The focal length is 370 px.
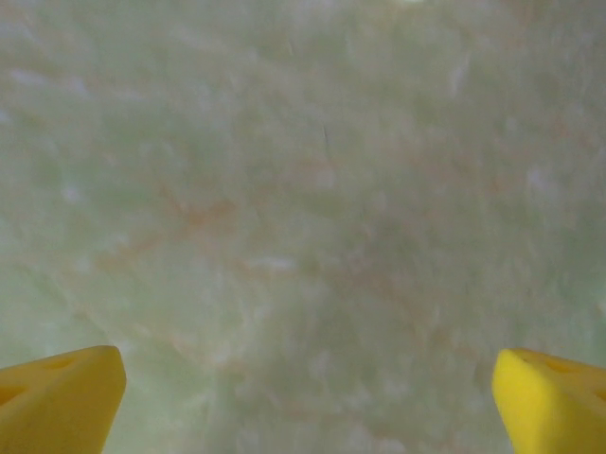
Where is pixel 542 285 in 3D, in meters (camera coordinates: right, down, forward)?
(0.173, 0.042, 0.267)

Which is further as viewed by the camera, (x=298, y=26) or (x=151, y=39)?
(x=298, y=26)

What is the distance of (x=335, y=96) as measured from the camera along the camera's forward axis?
246 mm

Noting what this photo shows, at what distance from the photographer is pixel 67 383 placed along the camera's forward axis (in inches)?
2.87

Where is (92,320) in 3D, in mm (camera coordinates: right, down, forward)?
(-102, 45, 179)

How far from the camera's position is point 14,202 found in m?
0.179

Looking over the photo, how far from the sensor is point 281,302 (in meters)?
0.208

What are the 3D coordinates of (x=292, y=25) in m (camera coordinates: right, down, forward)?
(-0.007, -0.135, 0.247)

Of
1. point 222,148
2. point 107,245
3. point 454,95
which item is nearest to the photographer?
point 107,245

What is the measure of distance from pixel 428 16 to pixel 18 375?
326 mm

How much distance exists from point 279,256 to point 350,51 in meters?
0.153

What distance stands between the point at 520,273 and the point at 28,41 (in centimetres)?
33.5

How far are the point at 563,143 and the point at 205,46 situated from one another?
0.946ft

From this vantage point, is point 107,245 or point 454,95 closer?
point 107,245

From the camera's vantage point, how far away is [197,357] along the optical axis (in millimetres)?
190

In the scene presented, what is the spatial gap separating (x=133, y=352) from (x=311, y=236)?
0.112 m

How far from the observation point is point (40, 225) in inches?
7.10

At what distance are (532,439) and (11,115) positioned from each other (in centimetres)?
24.6

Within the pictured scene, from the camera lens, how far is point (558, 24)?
0.332 m

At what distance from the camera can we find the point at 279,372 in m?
0.200

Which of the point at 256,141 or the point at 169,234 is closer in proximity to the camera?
the point at 169,234

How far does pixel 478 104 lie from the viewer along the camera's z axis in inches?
11.16

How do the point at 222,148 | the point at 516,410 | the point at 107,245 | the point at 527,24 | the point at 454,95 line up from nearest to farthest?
the point at 516,410 → the point at 107,245 → the point at 222,148 → the point at 454,95 → the point at 527,24
